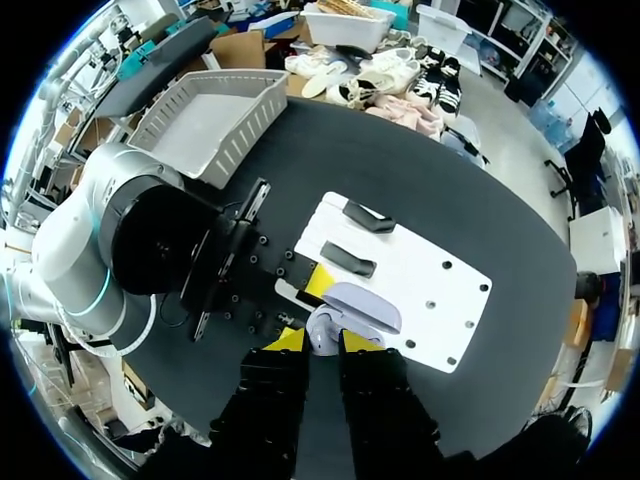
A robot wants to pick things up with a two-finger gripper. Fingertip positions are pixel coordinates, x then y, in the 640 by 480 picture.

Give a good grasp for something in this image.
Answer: [[360, 235], [373, 208]]

